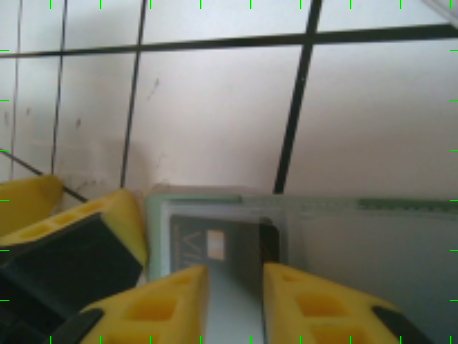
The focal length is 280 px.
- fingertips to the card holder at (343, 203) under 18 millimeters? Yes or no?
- no
